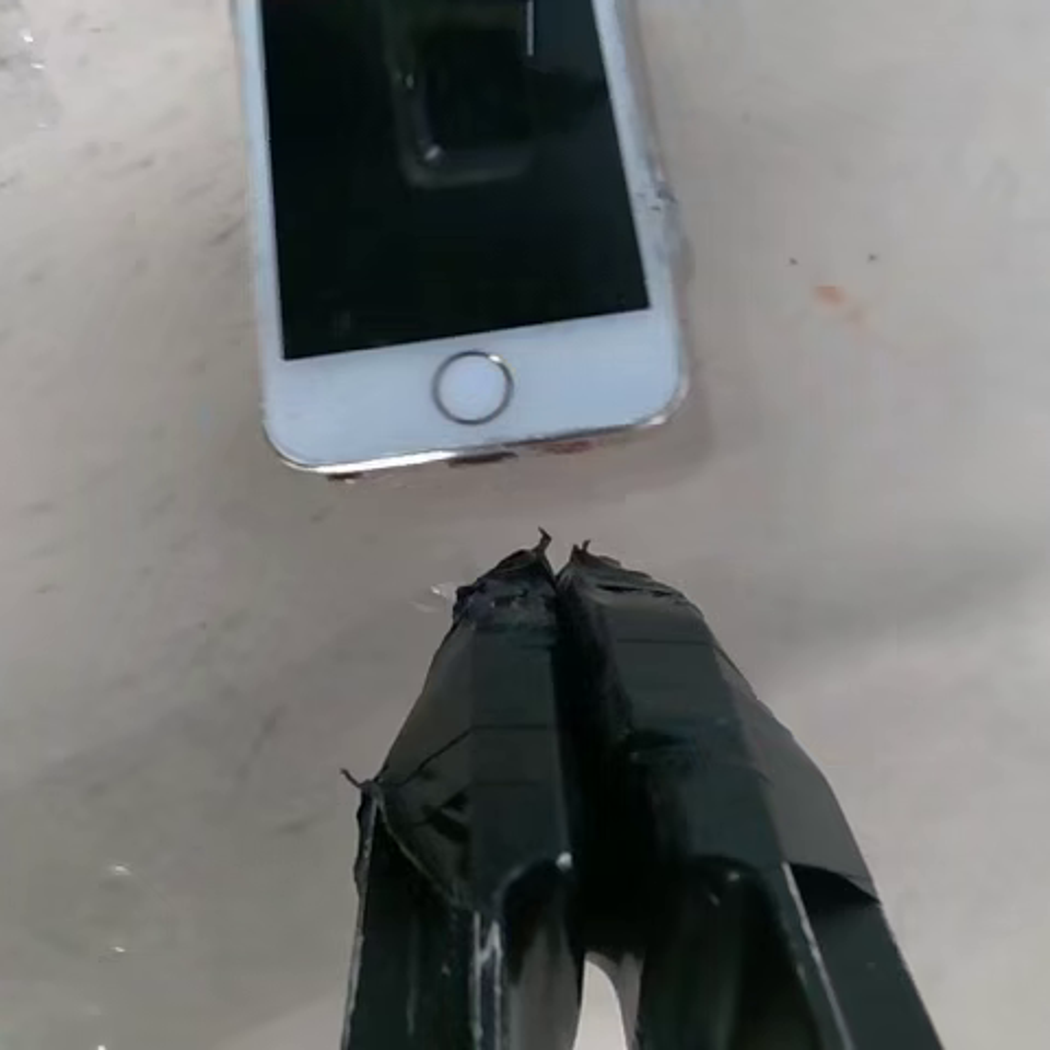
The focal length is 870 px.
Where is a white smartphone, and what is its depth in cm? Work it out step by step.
Location: (464, 261)
Edge pixels: (255, 239), (667, 209)
Apparent size = sqrt((667 - 255)^2 + (239 - 209)^2) = 413 px
True size ≈ 5.7 cm
Depth = focal length * true size / apparent size = 870 * 5.7 / 413 = 12.0 cm
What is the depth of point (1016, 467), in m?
0.12
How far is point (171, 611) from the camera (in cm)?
13.1
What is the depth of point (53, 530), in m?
0.13
